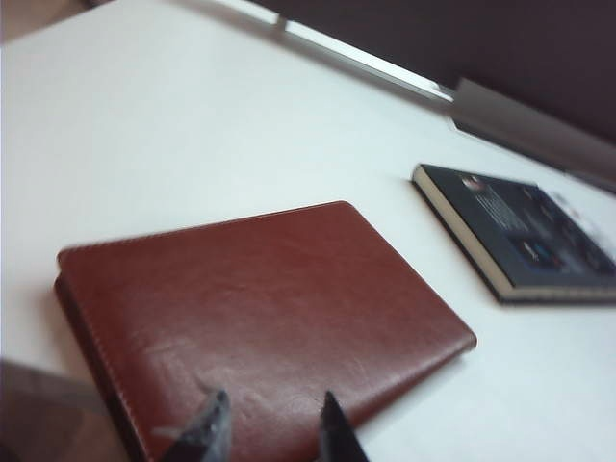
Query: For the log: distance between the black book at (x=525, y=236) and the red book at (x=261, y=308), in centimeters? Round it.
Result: 31 cm
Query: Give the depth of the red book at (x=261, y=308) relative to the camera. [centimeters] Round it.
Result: 24 cm
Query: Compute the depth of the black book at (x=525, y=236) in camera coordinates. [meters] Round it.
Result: 0.44 m
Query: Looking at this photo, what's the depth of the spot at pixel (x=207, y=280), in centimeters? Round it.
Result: 24 cm
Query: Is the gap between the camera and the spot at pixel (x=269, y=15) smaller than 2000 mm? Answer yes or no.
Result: yes
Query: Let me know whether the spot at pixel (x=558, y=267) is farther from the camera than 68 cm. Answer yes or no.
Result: no
